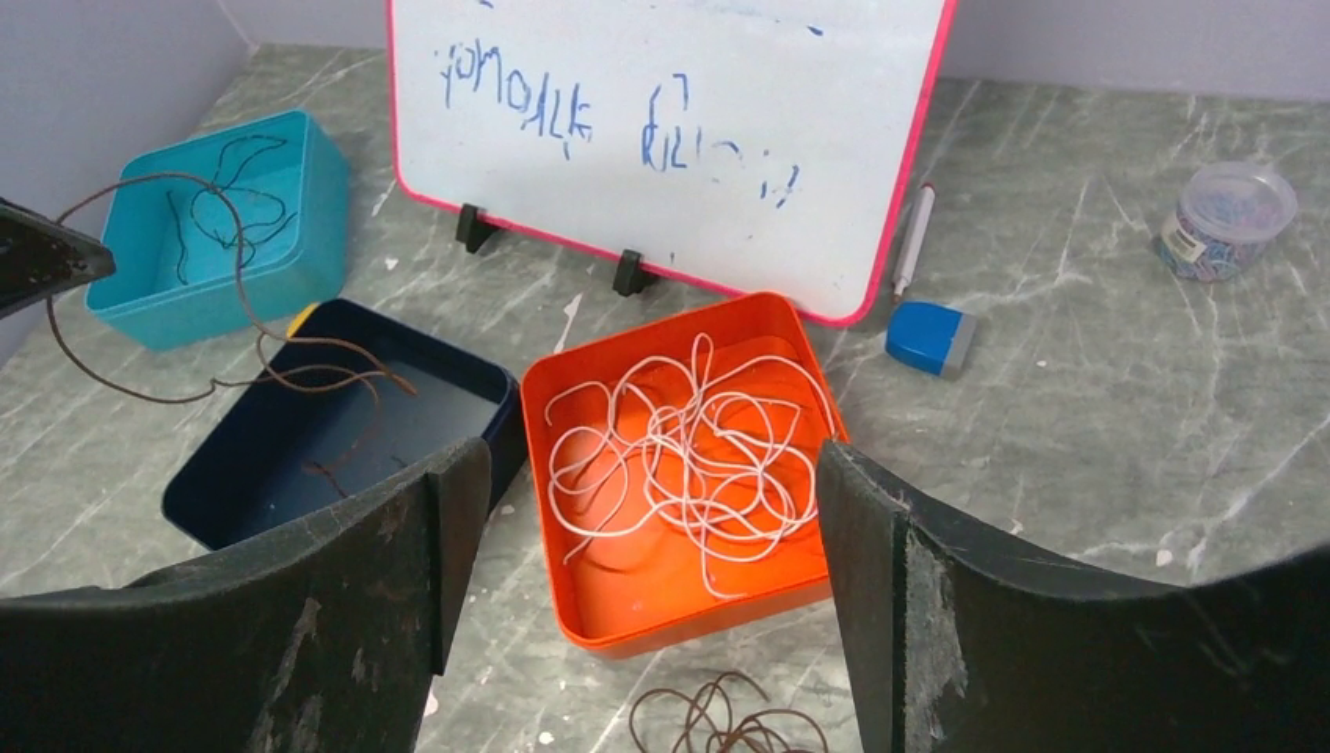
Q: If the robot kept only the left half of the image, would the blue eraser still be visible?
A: no
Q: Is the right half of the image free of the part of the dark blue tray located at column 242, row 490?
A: yes
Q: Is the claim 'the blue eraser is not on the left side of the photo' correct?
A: yes
